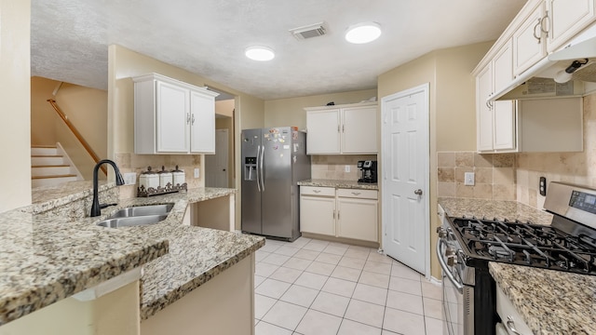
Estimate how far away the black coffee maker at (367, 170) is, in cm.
367.8
